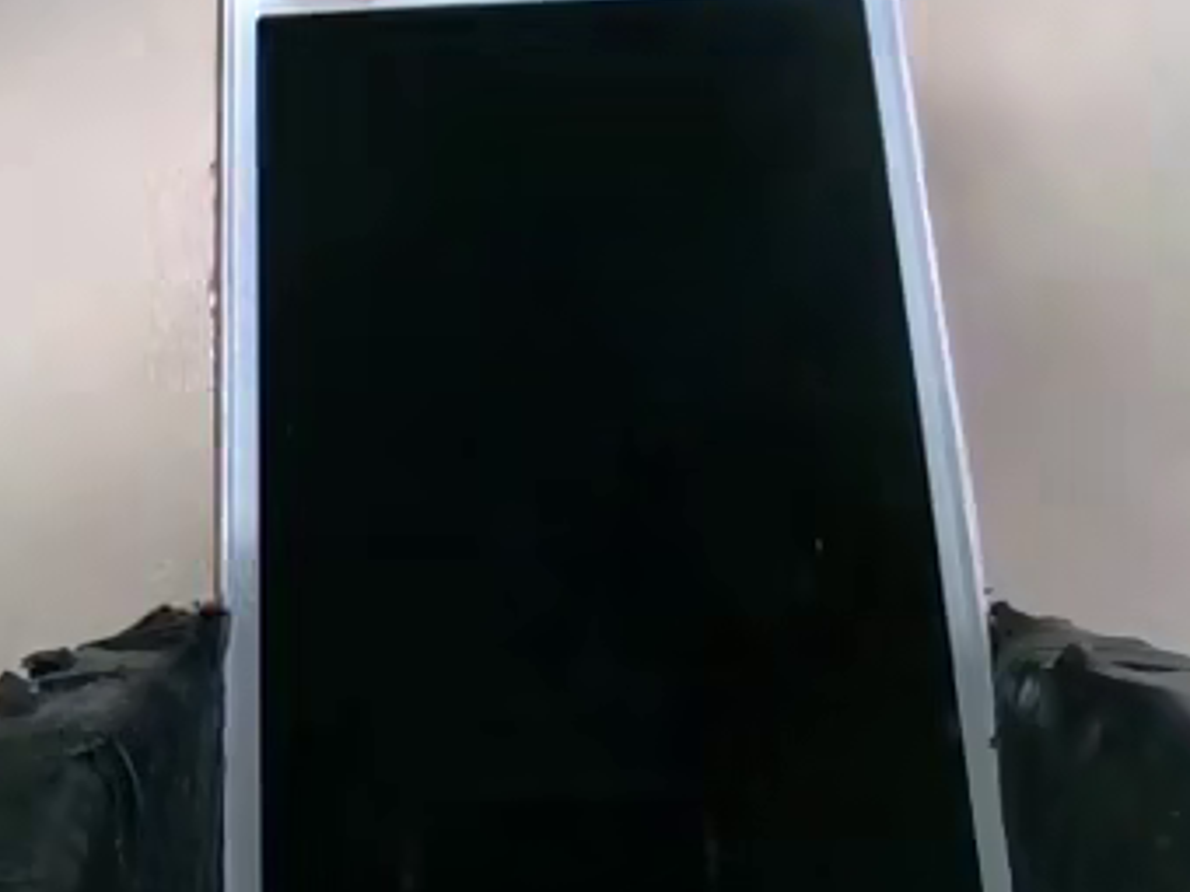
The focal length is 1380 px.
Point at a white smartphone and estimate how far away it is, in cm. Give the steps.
Location: (603, 599)
Opposite edges: (228, 637), (983, 595)
Apparent span = sqrt((983 - 228)**2 + (637 - 595)**2) = 756 px
Physical span ~ 5.4 cm
Depth = focal length * physical span / apparent span = 1380 * 5.4 / 756 = 9.9 cm
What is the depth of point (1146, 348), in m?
0.13
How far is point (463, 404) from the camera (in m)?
0.10
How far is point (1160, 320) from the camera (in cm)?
13.2
